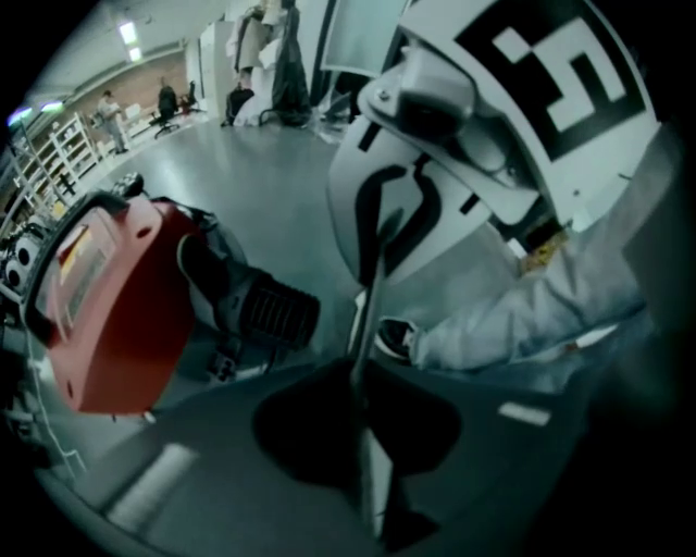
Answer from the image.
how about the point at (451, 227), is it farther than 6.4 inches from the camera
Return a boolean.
False
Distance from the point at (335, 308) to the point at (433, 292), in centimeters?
41.7 centimeters
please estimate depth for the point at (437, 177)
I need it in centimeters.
9.2 centimeters
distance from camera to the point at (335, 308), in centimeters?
53.2 centimeters
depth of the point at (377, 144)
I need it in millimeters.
92 millimeters
